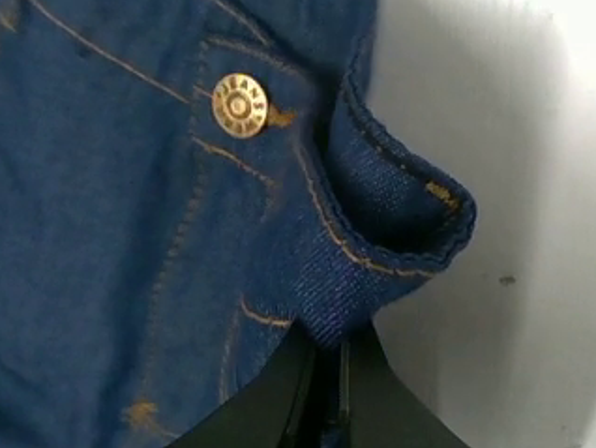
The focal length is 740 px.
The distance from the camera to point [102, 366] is 303 mm.
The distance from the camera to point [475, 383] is 248 mm.
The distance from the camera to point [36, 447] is 336 mm.
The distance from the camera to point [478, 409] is 251 mm.
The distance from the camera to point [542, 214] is 214 mm.
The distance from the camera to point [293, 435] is 86 mm.
